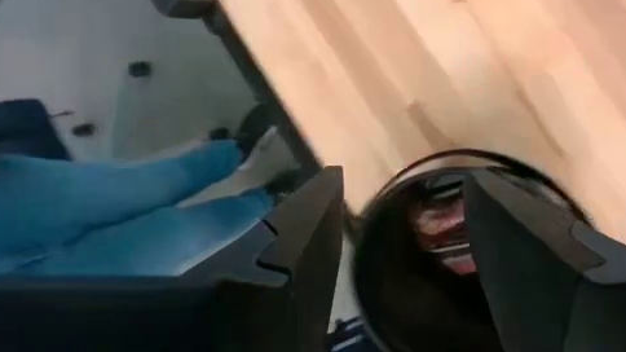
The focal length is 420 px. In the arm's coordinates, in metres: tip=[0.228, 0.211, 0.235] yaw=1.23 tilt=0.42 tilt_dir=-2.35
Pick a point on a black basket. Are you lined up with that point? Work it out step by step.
Black basket: at (448, 245)
Where the gripper would land: (503, 89)
Offset right in the picture ~ -0.030 m
Offset up in the picture ~ -0.119 m
Picture right, in the arm's axes = (cos(yaw), sin(yaw)) = (cos(1.23), sin(1.23)) = (0.334, 0.942)
Picture up, in the arm's axes = (-sin(yaw), cos(yaw)) = (-0.942, 0.334)
Move = offset right * picture right + offset up * picture up = -0.030 * (0.334, 0.942) + (-0.119) * (-0.942, 0.334) = (0.102, -0.068) m
Target = tip + move = (0.228, 0.211) + (0.102, -0.068) = (0.330, 0.143) m
Distance to move = sqrt(0.102**2 + (-0.068)**2) = 0.123 m
Lined up (within 0.02 m)? 0.123 >= 0.02, so no
